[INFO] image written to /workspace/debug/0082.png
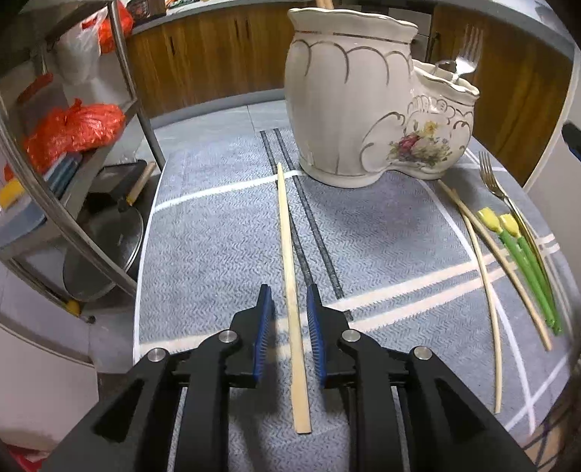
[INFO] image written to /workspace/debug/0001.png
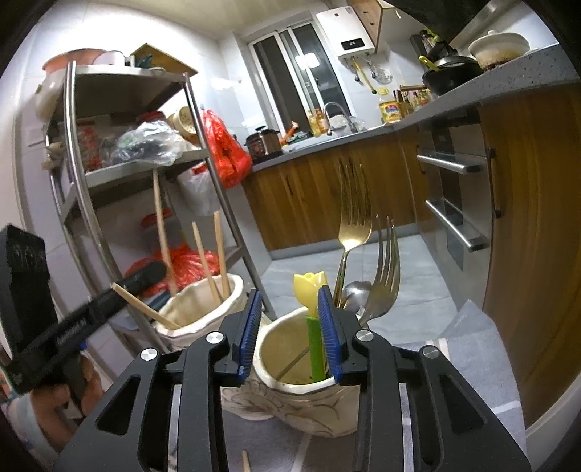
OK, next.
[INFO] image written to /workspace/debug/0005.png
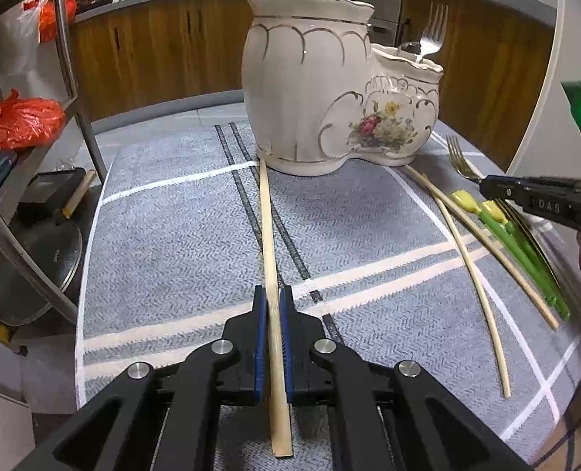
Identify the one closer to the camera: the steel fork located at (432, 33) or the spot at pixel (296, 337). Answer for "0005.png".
spot at pixel (296, 337)
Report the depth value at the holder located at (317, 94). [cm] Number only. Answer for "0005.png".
14.3
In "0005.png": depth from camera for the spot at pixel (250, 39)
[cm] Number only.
13.8
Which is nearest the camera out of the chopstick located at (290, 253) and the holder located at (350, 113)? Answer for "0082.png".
holder
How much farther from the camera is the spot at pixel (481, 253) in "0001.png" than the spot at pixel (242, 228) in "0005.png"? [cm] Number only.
28.7
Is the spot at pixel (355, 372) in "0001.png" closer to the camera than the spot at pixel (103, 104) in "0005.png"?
Yes
